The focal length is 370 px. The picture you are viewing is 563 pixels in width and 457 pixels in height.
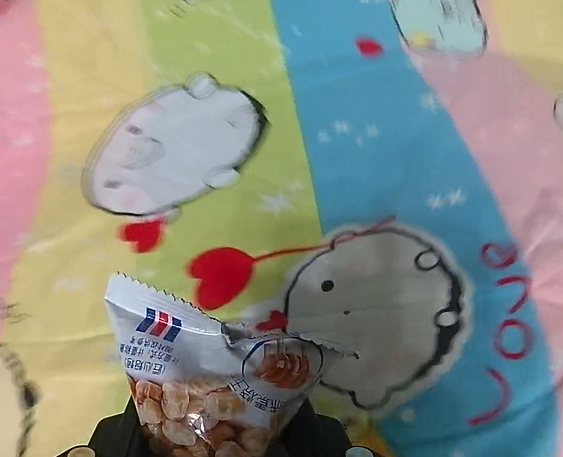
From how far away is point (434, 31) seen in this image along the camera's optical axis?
324mm

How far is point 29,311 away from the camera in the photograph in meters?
0.231

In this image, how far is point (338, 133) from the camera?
0.276m

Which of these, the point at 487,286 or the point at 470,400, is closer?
the point at 470,400

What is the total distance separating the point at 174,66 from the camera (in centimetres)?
33.9

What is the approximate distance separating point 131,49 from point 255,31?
12.4cm

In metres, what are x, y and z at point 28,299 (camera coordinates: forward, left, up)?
(0.237, 0.196, -0.050)

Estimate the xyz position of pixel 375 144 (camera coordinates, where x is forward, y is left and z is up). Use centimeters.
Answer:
(26.2, -6.9, 6.2)

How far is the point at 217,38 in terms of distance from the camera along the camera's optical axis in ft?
1.091

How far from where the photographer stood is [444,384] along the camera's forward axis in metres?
0.162

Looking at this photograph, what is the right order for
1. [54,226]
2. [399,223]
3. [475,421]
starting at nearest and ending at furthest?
1. [475,421]
2. [399,223]
3. [54,226]

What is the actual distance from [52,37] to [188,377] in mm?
410

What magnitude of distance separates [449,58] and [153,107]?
0.295 metres

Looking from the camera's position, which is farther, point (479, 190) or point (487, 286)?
point (479, 190)

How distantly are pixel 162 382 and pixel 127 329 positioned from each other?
1.6cm

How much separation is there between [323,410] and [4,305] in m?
0.261

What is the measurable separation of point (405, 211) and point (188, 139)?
18.5 cm

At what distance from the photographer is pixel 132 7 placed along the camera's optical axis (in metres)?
0.313

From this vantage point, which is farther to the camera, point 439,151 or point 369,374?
point 439,151

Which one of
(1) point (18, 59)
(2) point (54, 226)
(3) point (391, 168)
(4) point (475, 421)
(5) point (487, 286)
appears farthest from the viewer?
(1) point (18, 59)

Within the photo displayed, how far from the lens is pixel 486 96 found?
0.906 feet

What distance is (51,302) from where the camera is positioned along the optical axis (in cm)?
23.2

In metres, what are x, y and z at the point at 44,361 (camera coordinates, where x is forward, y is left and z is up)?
(0.204, 0.161, -0.087)
